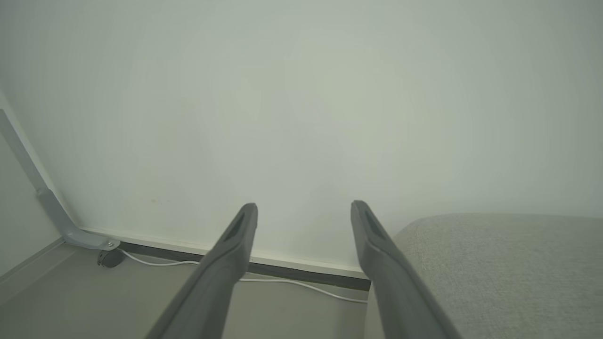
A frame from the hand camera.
what depth is the grey metal leg at (56,212) at
(in cm) Tell me briefly.
Approximately 68.6 centimetres.
If I drew a straight line from the grey metal leg at (56,212) to the white wall at (301,94), how long would it be? (in cm) Tell me briefly.
I'd say 84.7 centimetres.
Looking at this photo, what's the depth of the white wall at (301,94)? (in cm) Tell me briefly.
That's 39.9 centimetres.
how far away is the seat at (494,263) from the camera in this shot
(in cm) Tell me briefly.
The depth is 21.1 centimetres.
